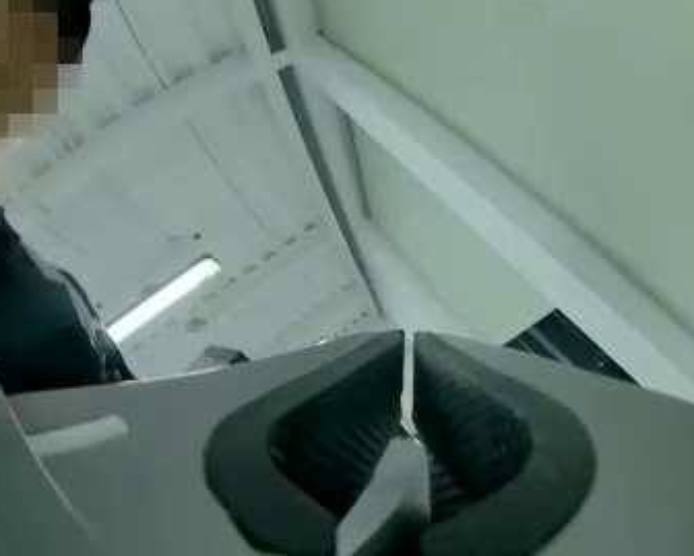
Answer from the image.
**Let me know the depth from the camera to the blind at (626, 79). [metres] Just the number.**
0.31

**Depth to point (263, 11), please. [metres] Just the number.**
1.20

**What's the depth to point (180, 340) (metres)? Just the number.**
3.24

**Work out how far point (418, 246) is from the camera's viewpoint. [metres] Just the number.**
2.09

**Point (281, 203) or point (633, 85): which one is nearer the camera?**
point (633, 85)

